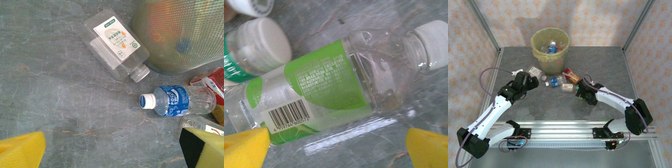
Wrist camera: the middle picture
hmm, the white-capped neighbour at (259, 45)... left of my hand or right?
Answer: Left.
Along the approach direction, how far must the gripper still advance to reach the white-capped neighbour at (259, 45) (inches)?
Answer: Approximately 1.3 inches.
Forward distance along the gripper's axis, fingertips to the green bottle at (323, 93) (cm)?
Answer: Approximately 0.6 centimeters.
